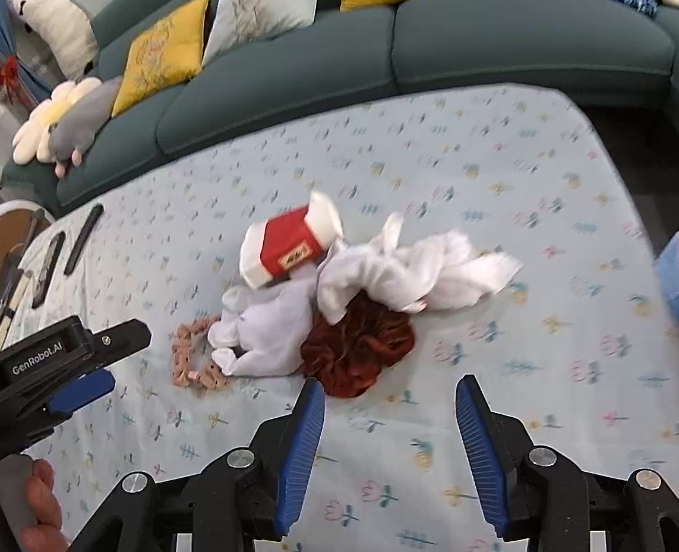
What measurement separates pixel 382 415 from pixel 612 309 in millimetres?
181

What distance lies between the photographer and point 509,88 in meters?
0.39

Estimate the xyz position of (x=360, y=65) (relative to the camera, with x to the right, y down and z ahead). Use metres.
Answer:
(0.034, -0.474, 0.734)

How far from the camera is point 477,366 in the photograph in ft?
0.75

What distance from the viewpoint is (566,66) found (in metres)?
0.59

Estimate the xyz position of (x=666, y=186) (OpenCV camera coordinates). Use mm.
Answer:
(855, -262, 673)

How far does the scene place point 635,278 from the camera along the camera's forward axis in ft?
0.70

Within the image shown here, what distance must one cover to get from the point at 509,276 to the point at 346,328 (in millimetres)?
127

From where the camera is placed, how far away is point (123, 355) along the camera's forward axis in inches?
6.85

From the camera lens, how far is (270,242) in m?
0.31

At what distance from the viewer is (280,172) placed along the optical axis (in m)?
0.43

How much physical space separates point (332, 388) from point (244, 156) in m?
0.37

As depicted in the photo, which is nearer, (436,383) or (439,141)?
(436,383)

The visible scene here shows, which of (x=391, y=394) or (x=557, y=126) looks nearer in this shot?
(x=391, y=394)

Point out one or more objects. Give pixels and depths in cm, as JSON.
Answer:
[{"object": "dark red scrunchie", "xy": [357, 350], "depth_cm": 24.1}, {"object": "teal sofa", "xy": [506, 35], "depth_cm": 60.7}, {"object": "pink scrunchie", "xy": [191, 359], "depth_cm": 32.0}, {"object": "pale blue floral tablecloth", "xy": [447, 148], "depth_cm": 35.5}]

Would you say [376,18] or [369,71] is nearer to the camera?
[369,71]

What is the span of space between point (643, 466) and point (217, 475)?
23.8 cm

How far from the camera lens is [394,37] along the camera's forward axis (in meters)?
0.73
